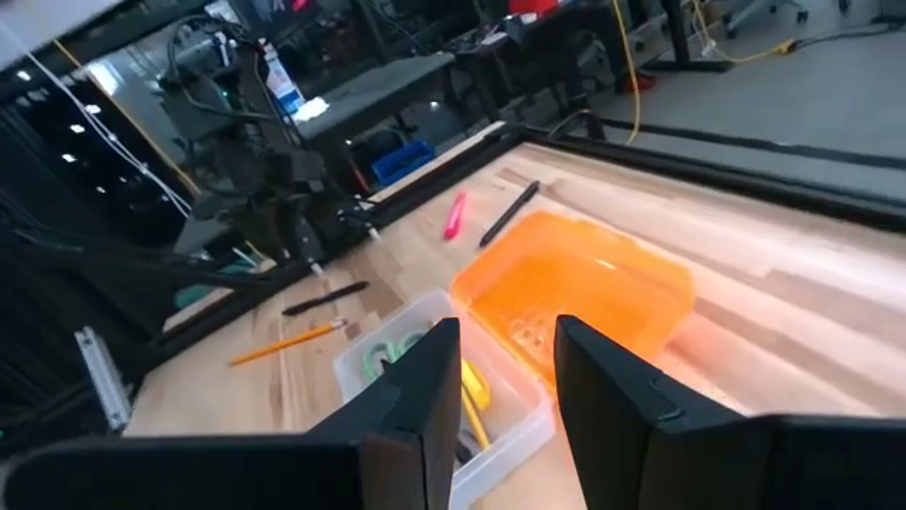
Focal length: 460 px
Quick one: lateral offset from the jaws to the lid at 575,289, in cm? The horizontal offset in the image from the tool tip to the lid at 575,289 is 9.4 centimetres to the right.
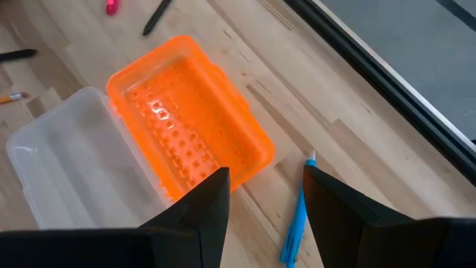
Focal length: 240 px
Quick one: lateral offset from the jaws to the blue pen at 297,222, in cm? The horizontal offset in the image from the tool tip to the blue pen at 297,222 is 5.4 centimetres to the right.
